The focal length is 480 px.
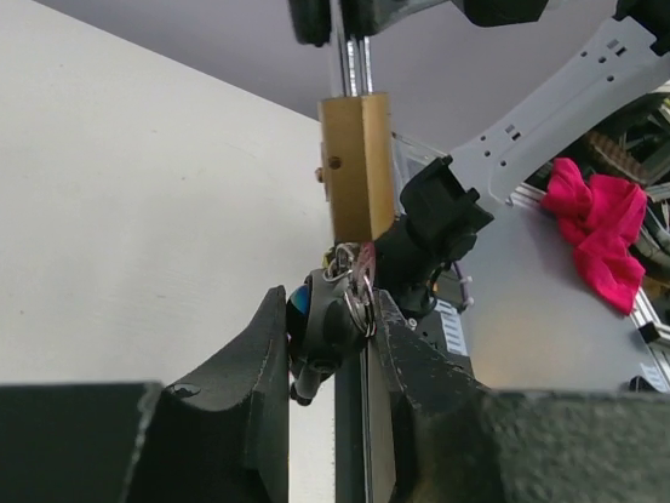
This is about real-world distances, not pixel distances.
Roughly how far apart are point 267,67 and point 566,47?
1.477 ft

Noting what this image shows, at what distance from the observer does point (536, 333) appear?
628mm

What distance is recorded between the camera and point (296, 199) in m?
0.577

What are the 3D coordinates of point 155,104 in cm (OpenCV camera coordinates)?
(-21.4, -17.5, 56.4)

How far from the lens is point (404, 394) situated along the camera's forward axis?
0.236 ft

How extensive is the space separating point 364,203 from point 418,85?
70.5 cm

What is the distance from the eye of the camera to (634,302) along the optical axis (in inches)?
30.49

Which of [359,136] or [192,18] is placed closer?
[359,136]

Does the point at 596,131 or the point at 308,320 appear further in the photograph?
the point at 596,131

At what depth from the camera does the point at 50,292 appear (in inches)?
14.51

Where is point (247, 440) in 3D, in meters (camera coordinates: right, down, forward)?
(-0.012, 0.027, 0.068)

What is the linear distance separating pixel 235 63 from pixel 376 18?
0.683m

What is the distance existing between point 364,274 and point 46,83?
0.524 m

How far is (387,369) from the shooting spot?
0.288 feet

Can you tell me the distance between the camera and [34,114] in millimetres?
470

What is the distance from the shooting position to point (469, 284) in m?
0.629

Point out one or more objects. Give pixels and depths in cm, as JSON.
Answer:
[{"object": "pink cloth", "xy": [596, 219], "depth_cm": 80.8}, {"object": "brass padlock", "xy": [356, 165], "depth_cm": 8.8}, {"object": "black-headed key", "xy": [325, 326], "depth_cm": 12.3}]

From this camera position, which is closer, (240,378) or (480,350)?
(240,378)
